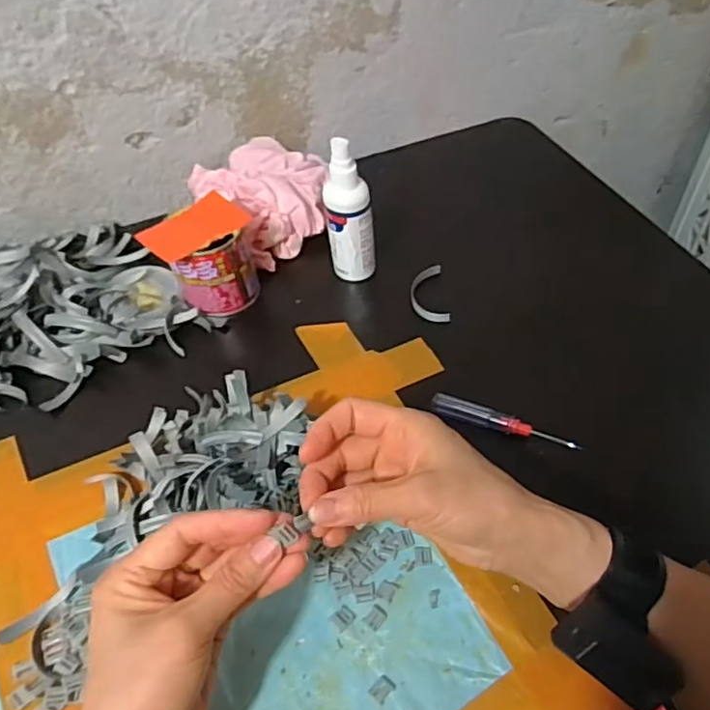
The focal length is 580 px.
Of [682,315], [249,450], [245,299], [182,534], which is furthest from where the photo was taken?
[682,315]

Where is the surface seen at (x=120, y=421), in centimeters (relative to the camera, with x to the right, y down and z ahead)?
(-18.3, 5.9, 51.2)

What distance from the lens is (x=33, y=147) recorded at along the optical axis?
579 millimetres

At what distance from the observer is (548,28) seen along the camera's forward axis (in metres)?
0.707

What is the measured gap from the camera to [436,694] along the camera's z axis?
0.330 m

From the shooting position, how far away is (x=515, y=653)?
0.339 metres

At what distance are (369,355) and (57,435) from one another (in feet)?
0.809

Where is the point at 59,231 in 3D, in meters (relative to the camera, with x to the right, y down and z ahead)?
(-0.270, -0.111, 0.633)

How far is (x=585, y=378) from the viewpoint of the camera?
77.7 centimetres

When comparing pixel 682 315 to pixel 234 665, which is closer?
pixel 234 665

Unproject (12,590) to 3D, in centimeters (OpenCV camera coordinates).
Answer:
(-21.2, 15.4, 40.3)

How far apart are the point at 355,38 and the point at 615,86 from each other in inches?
16.89

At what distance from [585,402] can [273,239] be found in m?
0.478

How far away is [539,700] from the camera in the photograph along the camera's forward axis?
1.052 feet

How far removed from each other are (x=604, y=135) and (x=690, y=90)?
17.2cm

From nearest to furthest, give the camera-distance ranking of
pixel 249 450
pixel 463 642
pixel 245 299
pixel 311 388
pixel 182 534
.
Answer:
pixel 182 534, pixel 463 642, pixel 249 450, pixel 311 388, pixel 245 299

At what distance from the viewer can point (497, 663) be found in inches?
13.25

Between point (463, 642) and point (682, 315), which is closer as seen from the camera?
point (463, 642)

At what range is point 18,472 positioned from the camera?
465 millimetres

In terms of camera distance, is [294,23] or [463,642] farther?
[294,23]

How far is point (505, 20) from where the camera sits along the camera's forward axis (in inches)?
26.57

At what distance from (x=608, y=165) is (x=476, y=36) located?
0.367 meters

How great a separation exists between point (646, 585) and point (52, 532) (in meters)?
0.388
